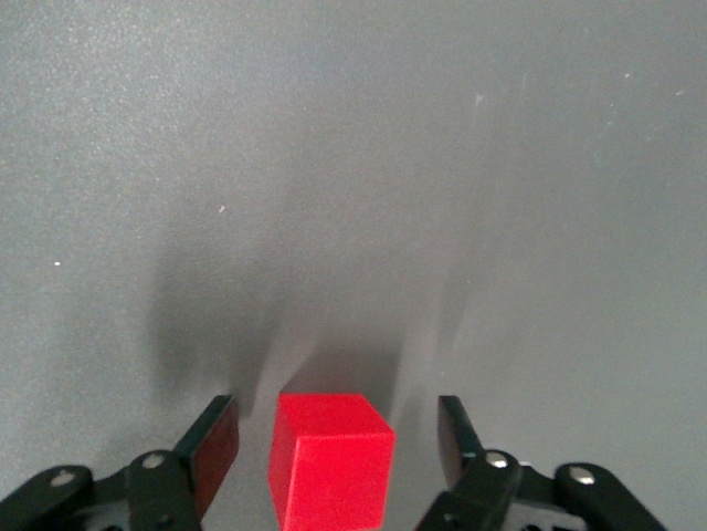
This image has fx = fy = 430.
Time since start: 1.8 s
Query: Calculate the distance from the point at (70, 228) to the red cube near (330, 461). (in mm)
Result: ~106 mm
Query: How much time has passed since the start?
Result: 1.8 s
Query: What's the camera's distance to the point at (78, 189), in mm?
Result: ~130 mm
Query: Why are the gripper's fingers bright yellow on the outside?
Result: They aren't yellow; they're mostly black.
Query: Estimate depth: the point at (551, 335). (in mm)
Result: ~198 mm
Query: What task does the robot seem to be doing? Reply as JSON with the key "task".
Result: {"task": "picking up or placing a block"}
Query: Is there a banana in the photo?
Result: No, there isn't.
